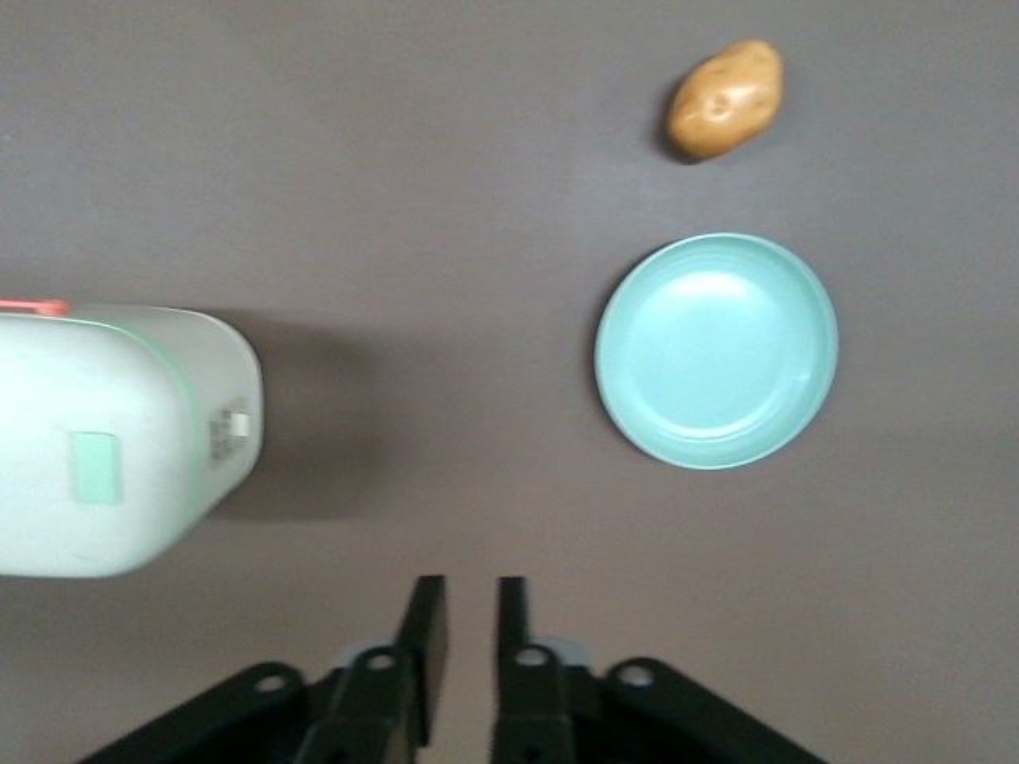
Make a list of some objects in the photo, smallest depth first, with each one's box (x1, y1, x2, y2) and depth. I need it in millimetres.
1. white toaster: [0, 301, 263, 576], 353 mm
2. brown potato: [667, 40, 782, 159], 444 mm
3. turquoise plate: [595, 234, 837, 470], 522 mm

